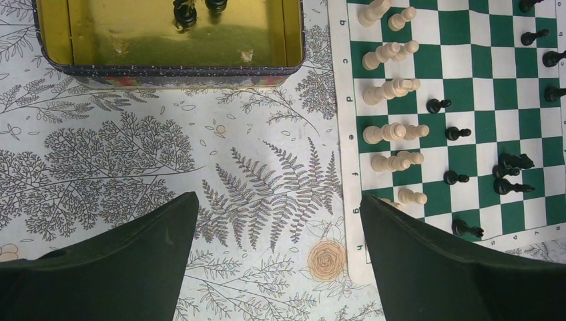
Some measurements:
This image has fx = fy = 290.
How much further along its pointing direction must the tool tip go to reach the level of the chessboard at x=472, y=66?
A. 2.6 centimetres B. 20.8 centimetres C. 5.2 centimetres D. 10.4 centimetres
B
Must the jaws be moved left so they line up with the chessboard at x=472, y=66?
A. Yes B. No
B
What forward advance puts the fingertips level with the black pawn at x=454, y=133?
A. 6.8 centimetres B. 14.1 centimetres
B
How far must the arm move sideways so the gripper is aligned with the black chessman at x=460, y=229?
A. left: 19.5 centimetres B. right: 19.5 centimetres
B
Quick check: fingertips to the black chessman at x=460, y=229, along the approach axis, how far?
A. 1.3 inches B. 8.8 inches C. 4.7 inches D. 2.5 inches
D
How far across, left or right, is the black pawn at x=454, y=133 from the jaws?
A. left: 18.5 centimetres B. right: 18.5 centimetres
B
